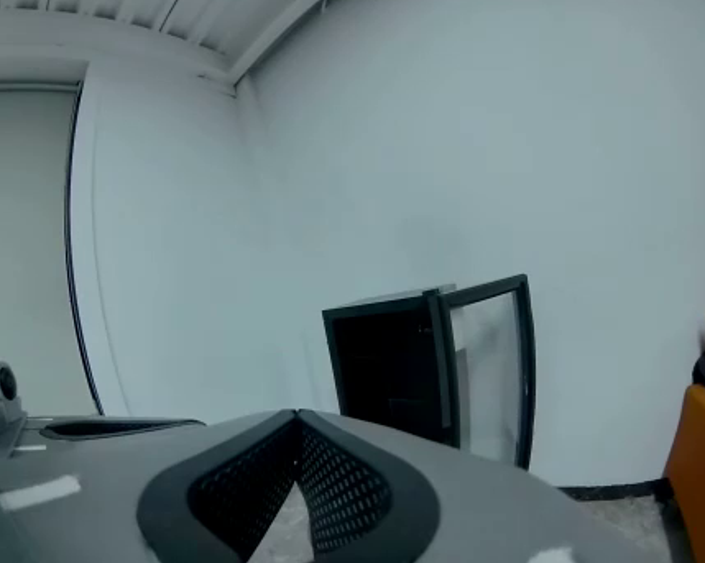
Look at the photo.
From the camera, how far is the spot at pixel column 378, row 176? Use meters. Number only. 1.088
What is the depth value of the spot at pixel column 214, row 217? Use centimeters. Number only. 118.1
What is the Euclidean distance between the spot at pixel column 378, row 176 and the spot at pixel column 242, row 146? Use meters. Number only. 0.979
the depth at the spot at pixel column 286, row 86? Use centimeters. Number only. 129.1
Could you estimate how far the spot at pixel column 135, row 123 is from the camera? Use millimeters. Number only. 867
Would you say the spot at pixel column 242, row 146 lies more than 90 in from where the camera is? no
